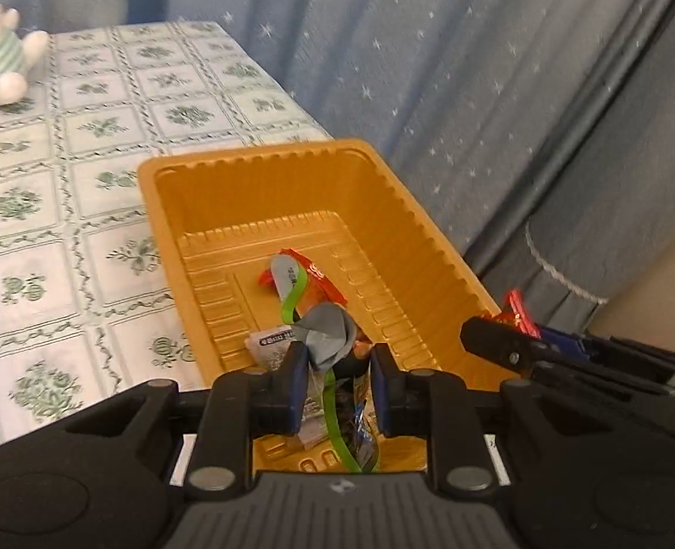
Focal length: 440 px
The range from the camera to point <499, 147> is 1145 mm.
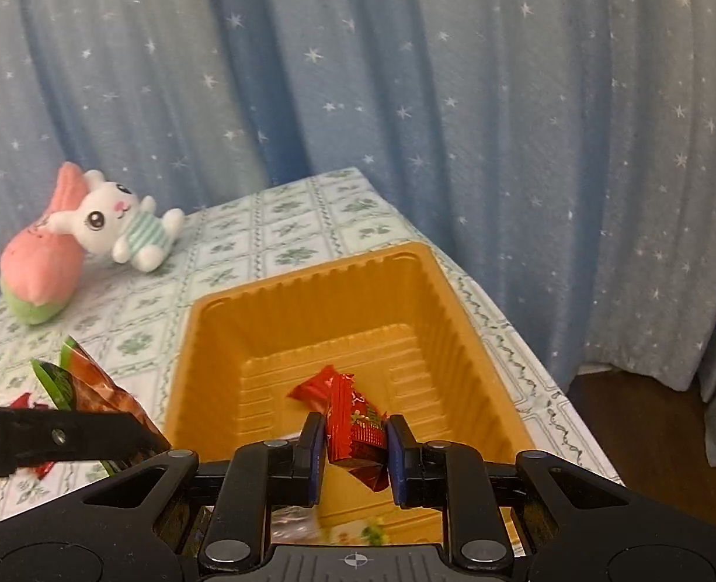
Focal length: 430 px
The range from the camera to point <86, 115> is 720 mm.
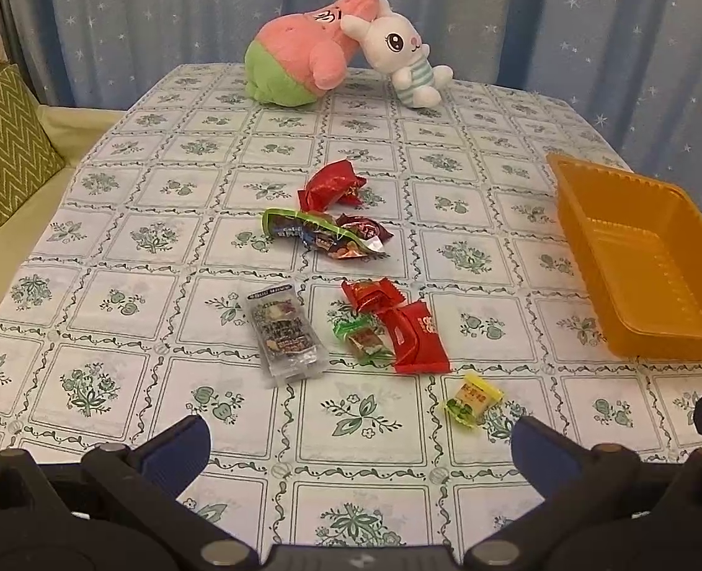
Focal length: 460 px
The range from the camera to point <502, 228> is 476 mm.
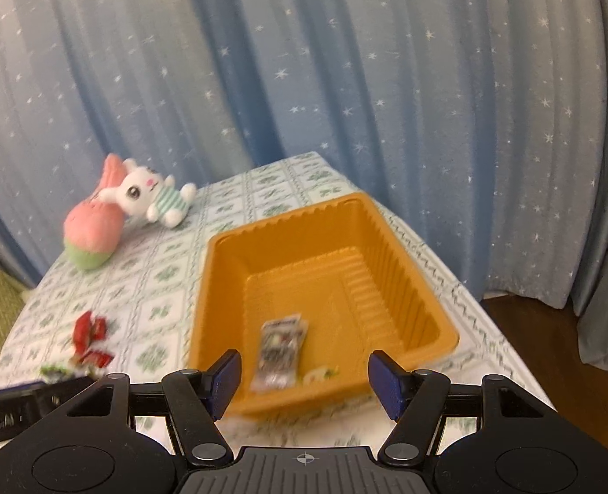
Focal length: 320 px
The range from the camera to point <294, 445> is 235 mm.
